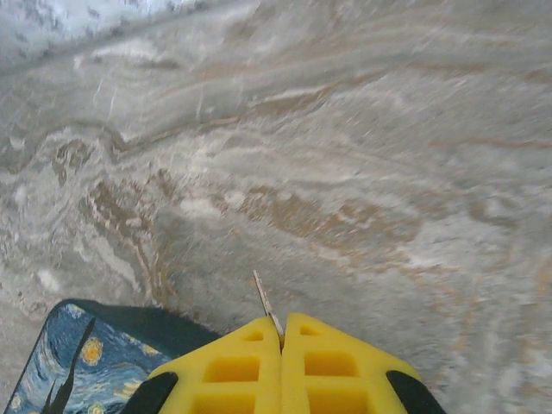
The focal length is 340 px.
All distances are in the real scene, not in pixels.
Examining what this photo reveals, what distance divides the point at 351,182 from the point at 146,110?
20.7cm

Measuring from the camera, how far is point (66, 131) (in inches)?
13.59

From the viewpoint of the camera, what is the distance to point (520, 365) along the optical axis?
0.166 metres

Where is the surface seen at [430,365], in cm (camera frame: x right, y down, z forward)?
(8.2, 8.5, 17.9)

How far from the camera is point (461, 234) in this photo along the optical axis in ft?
0.631

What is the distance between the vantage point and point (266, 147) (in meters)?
0.255

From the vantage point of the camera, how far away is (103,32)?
37.8 centimetres

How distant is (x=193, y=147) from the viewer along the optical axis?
0.280 metres

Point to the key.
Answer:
[266, 304]

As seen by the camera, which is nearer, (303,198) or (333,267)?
(333,267)

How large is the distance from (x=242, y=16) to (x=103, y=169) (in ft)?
0.620

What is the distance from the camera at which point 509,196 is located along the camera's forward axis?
0.622 ft

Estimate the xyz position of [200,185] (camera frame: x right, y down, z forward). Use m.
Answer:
(-0.061, -0.017, 0.266)

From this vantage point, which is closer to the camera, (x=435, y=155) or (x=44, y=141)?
(x=435, y=155)

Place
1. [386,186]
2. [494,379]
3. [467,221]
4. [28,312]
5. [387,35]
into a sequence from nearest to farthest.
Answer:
1. [494,379]
2. [467,221]
3. [386,186]
4. [387,35]
5. [28,312]

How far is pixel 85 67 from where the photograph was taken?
1.207 ft

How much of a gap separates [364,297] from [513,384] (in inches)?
3.20

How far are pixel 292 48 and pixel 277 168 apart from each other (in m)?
0.106
